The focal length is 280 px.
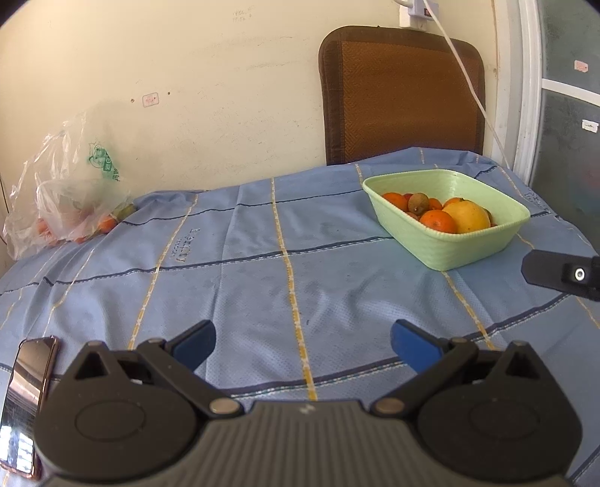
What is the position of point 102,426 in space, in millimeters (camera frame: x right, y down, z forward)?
(-44, 36, 39)

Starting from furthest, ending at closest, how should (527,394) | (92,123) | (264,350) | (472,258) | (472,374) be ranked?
(92,123) → (472,258) → (264,350) → (472,374) → (527,394)

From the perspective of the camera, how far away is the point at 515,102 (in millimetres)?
428

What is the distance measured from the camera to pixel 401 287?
248 millimetres

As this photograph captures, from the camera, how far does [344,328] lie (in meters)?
0.217

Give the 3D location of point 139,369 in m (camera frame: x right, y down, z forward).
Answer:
(-0.057, 0.038, 0.077)

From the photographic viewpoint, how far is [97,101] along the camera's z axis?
14.28 inches

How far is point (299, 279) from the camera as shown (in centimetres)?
27.3

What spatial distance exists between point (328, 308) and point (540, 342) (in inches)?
7.86

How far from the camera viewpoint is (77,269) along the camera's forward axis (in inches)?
12.56

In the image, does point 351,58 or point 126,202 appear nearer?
point 351,58

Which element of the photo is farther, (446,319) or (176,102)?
(176,102)

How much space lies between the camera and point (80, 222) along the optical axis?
0.381m

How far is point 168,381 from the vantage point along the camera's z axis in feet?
0.217

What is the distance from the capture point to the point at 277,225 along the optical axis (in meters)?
0.370

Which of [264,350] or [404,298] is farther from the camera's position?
[404,298]

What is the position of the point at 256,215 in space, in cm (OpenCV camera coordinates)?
(-7.4, -6.3, 40.5)

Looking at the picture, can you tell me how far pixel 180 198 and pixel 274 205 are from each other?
0.207 metres

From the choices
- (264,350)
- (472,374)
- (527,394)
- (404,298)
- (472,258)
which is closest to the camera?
(527,394)

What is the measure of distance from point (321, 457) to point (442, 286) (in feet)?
0.781

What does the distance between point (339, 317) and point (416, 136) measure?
1.462 ft

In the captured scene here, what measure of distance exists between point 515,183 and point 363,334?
1.552ft

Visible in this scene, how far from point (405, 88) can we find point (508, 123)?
284 mm
